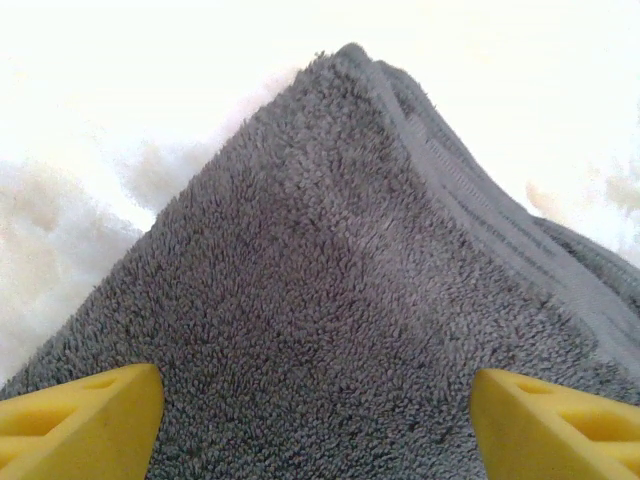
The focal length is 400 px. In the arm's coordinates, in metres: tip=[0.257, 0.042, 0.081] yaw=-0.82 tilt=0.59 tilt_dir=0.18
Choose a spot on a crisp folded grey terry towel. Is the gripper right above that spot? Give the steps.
Crisp folded grey terry towel: pixel (320, 301)
Where the gripper would land: (268, 342)
Error right in the picture: about 0.019 m
Error up in the picture: about 0.015 m
Picture right, in the arm's axes = (cos(yaw), sin(yaw)) = (cos(-0.82), sin(-0.82)) = (0.682, -0.731)
Picture up, in the arm's axes = (-sin(yaw), cos(yaw)) = (0.731, 0.682)
Move = error right * picture right + error up * picture up = 0.019 * (0.682, -0.731) + 0.015 * (0.731, 0.682) = (0.024, -0.004) m
Target = tip + move = (0.257, 0.042) + (0.024, -0.004) = (0.281, 0.038) m
Length of the move = sqrt(0.024^2 + (-0.004)^2) = 0.024 m
Lined up (within 0.02 m)? 0.024 >= 0.02, so no
